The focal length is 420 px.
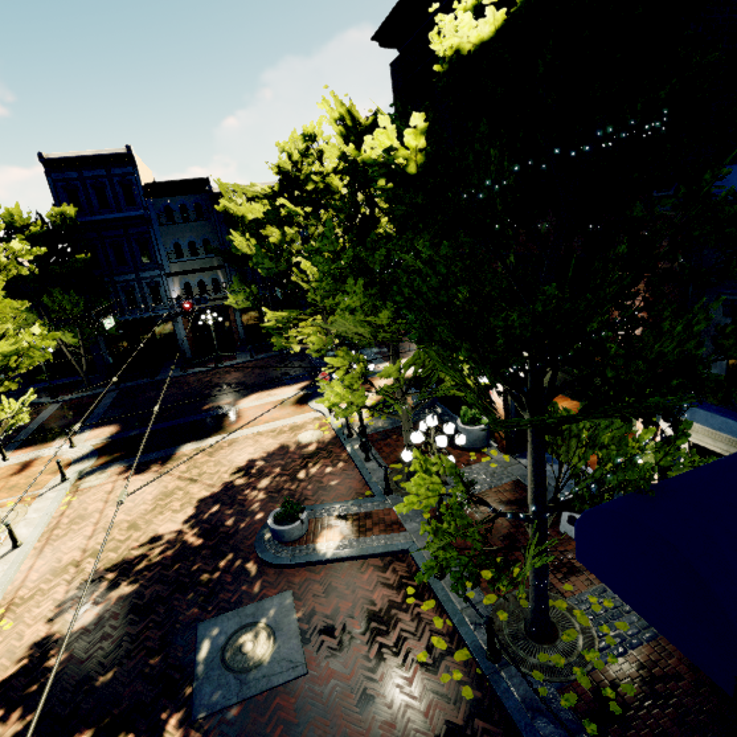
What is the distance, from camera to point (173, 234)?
95.5 ft

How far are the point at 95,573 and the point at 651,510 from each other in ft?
41.8

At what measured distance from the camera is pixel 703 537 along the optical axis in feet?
14.5

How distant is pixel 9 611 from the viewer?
10.4m

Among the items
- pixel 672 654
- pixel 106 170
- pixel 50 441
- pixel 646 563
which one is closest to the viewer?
pixel 646 563

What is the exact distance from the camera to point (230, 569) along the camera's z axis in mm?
10818

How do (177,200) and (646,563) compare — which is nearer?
(646,563)

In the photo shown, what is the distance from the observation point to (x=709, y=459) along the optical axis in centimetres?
631

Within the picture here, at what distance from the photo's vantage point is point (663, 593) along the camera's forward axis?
462 cm

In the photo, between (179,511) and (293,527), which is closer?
(293,527)

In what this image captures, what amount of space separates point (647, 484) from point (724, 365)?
3.75 metres

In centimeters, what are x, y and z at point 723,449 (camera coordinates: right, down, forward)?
(612, 138, 748)

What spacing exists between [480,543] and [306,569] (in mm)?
5559

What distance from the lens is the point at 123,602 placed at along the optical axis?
33.7 feet

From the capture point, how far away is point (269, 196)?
15.1 m

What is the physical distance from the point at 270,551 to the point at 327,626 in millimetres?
2733

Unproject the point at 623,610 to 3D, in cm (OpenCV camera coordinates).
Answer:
(484, 458, 834)

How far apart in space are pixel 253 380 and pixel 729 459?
2222 cm

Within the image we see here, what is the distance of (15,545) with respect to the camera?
12.4 m

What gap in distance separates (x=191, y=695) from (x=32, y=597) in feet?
19.3

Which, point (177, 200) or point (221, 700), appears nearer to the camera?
point (221, 700)

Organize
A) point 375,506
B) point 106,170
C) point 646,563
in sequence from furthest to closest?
point 106,170 > point 375,506 > point 646,563

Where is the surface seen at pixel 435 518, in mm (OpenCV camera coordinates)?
(1772, 3940, 11474)
